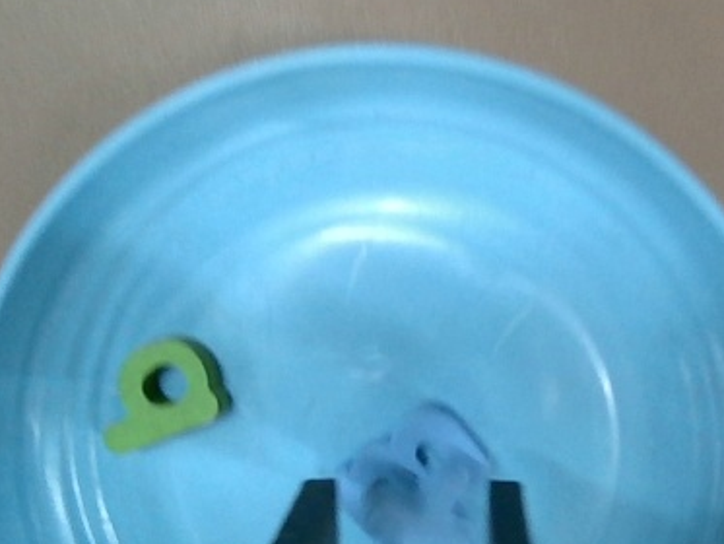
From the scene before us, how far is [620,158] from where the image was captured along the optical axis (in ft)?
0.532

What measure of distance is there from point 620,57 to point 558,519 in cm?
11.8

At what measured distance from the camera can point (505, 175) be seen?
0.176 metres

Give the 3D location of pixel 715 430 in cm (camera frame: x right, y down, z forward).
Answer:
(8.6, 3.9, 17.4)

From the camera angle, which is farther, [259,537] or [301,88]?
[259,537]

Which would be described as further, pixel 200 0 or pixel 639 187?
pixel 200 0

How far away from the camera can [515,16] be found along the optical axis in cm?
18.3

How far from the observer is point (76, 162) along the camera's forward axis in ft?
0.662

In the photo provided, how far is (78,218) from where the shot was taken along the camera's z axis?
0.596ft

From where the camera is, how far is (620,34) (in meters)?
0.179

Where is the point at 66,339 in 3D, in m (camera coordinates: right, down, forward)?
(-0.071, 0.016, 0.192)

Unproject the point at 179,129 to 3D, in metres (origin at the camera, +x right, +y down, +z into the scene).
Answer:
(-0.041, -0.032, 0.177)

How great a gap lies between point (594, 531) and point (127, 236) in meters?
0.137

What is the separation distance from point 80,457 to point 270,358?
0.177 ft

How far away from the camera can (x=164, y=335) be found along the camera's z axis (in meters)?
0.197

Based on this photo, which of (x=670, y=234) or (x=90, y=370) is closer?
(x=670, y=234)

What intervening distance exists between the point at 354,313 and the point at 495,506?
0.064 metres

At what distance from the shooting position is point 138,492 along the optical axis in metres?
0.203

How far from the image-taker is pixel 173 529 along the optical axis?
8.02 inches

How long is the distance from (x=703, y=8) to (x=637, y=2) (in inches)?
0.65

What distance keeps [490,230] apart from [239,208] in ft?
0.201
